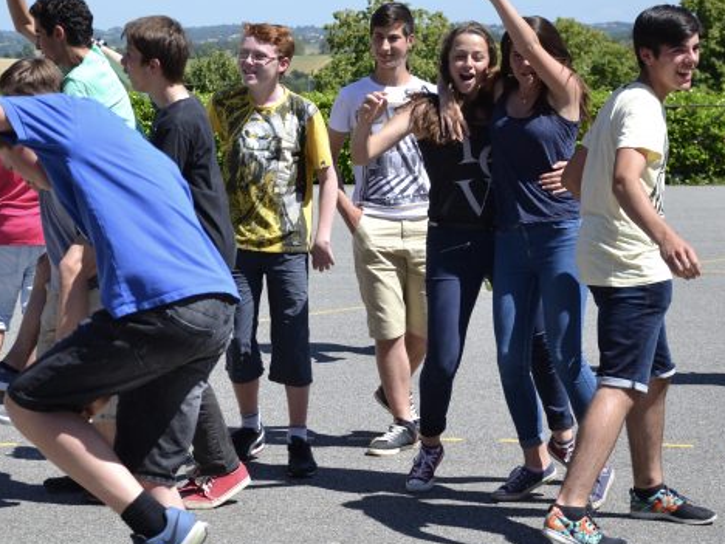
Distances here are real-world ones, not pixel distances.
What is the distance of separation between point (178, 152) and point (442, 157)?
1177 mm

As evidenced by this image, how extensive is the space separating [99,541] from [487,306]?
24.1 ft

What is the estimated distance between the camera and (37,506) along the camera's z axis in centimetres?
654

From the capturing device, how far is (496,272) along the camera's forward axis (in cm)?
659

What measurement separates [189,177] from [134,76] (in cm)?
44

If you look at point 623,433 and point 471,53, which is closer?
point 471,53

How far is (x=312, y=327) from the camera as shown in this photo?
11.6m

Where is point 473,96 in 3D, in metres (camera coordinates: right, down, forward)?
(0.46, -0.73, 6.71)

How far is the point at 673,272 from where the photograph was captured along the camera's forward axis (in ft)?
18.2

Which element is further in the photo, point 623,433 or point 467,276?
point 623,433

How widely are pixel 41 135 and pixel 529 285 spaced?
8.86 feet

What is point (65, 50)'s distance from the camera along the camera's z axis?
6.88 meters

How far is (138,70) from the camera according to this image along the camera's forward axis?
6.09 meters

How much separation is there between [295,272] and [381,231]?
0.79 metres

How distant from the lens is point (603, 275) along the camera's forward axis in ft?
19.1

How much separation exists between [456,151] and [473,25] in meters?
0.53

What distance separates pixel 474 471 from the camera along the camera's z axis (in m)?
7.18

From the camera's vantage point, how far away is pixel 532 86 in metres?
6.42

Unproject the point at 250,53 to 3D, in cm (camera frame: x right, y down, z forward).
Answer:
(-49, -94, 694)

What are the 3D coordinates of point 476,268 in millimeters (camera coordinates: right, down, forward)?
(475, -13, 6710)

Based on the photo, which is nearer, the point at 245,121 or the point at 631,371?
the point at 631,371
